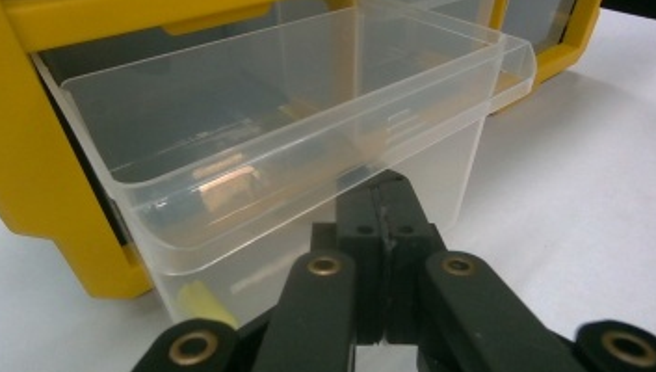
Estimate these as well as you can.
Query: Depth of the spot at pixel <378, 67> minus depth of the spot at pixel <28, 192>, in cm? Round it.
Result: 6
